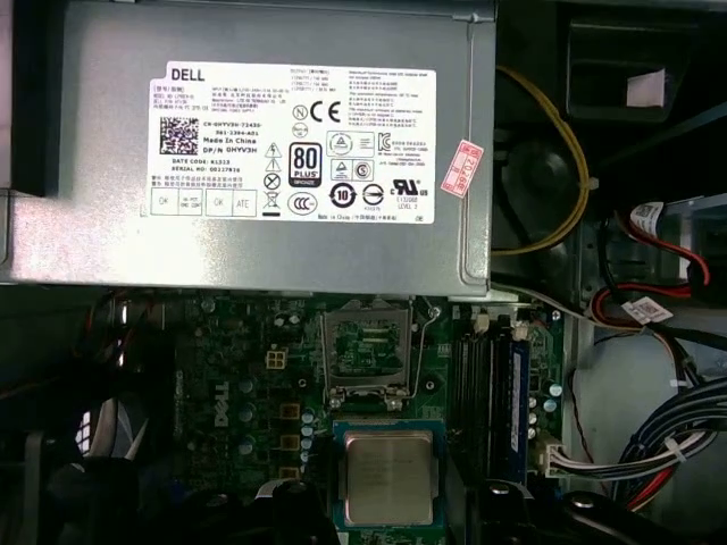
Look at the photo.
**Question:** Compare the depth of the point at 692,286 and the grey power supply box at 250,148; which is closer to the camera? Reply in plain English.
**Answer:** Comparing the point at 692,286 with the grey power supply box at 250,148, the nearer to the camera is the grey power supply box at 250,148.

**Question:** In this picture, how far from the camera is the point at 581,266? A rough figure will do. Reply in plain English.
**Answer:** Looking through the camera, the point at 581,266 is about 274 millimetres away.

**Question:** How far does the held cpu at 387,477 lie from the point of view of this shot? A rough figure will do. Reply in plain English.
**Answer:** The distance between the lens and the held cpu at 387,477 is 150 millimetres.

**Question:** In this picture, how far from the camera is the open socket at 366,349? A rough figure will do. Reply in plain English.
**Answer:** From the viewpoint of this photo, the open socket at 366,349 is 264 millimetres away.

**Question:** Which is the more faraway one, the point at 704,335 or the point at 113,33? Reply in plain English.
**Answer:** Seen from the camera, of the point at 704,335 and the point at 113,33 the further one is the point at 704,335.

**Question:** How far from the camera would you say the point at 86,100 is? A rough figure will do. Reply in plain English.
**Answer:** Looking through the camera, the point at 86,100 is about 119 millimetres away.

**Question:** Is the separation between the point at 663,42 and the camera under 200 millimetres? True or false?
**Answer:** true

